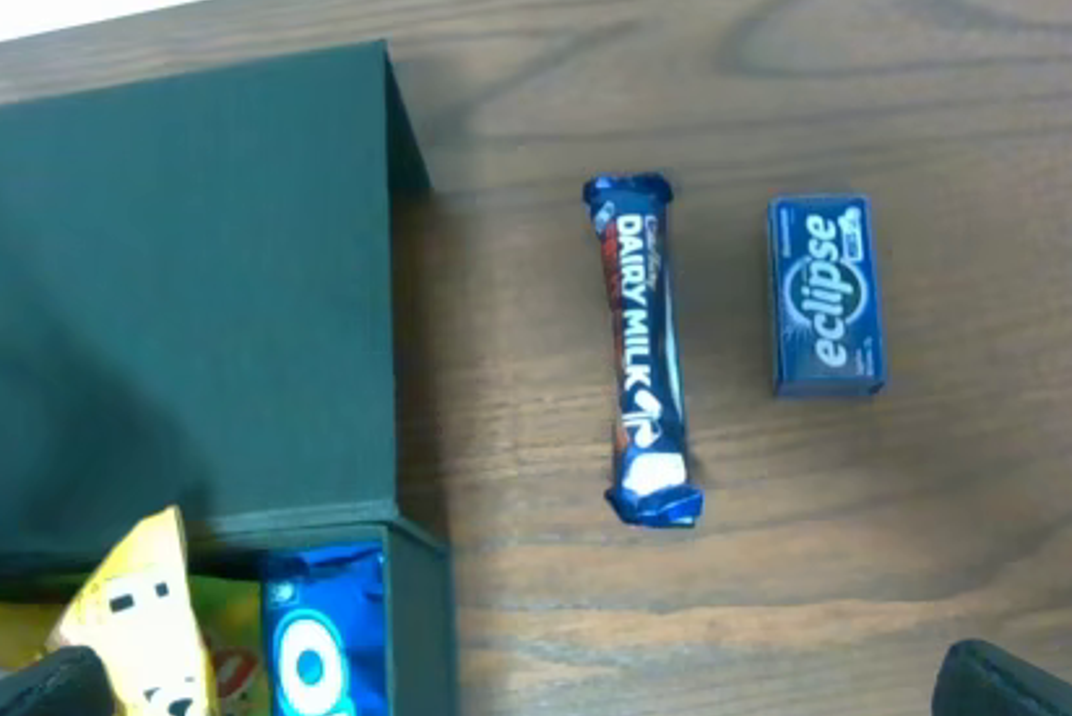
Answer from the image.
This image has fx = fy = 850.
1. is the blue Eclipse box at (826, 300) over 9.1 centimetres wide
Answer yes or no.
no
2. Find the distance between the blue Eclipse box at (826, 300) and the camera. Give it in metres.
approx. 0.320 metres
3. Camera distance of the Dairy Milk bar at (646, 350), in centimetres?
approx. 31.7 centimetres
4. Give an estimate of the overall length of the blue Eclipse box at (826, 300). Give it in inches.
approx. 3.1 inches
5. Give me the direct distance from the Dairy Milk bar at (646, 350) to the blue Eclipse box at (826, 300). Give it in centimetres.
approx. 7.1 centimetres
